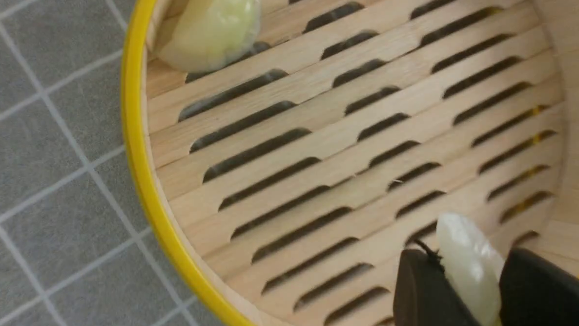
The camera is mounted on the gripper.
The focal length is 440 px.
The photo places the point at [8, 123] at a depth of 0.202 metres.
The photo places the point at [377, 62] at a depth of 0.219 metres.
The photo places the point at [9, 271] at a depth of 0.197 metres.
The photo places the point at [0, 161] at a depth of 0.200 metres.
